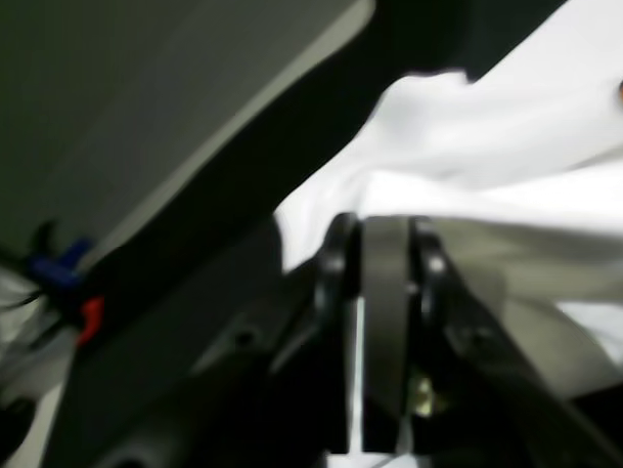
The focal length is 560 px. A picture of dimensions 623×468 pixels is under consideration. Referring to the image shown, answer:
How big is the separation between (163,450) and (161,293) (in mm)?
535

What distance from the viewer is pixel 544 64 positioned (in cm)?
30.5

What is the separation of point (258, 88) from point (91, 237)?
334mm

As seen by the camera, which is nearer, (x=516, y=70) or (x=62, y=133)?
(x=516, y=70)

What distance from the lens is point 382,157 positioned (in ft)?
1.24

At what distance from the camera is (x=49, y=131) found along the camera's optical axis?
0.71 m

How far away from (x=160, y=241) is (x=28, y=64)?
0.767 ft

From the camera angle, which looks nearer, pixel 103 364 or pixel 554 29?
pixel 554 29

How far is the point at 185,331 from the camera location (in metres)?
0.49

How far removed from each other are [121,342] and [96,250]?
24.3 cm

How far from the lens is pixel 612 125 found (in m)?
0.23

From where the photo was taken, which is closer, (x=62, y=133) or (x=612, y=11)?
(x=612, y=11)

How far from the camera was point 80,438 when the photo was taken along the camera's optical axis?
0.54 metres

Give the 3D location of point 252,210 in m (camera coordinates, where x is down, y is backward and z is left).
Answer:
(-0.019, -0.513, 0.051)

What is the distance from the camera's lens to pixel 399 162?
353 mm

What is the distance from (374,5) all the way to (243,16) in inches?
5.73

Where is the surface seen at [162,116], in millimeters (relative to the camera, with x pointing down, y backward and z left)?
(-135, -694, 171)

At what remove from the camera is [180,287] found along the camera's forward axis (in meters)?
0.55

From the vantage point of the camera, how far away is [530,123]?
0.892 feet

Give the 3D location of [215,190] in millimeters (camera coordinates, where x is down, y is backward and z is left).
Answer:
(-43, -606, 98)

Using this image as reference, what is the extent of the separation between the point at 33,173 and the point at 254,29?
347 millimetres
